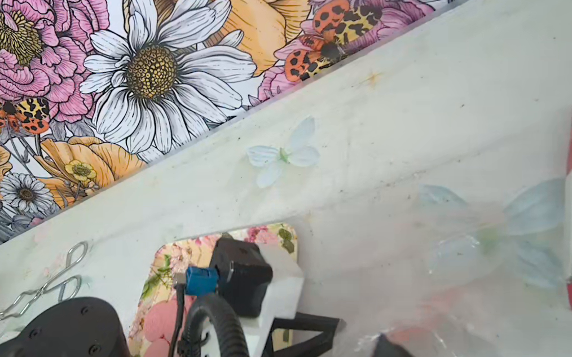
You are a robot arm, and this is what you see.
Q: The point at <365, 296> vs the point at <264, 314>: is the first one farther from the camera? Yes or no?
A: Yes.
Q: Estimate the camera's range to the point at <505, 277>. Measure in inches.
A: 12.9 inches.
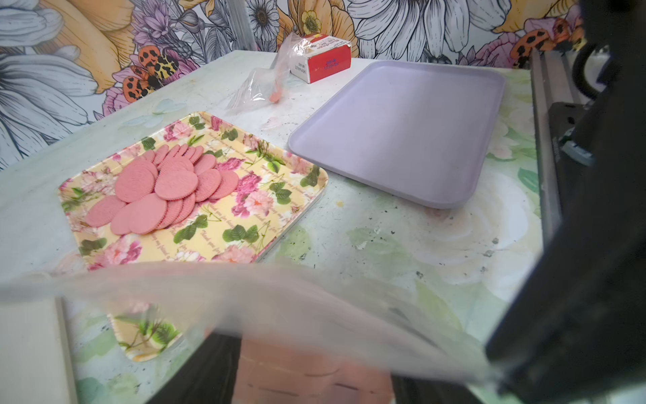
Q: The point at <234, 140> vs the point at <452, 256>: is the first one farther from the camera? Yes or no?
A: Yes.
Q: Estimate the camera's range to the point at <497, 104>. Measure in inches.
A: 12.3 inches.
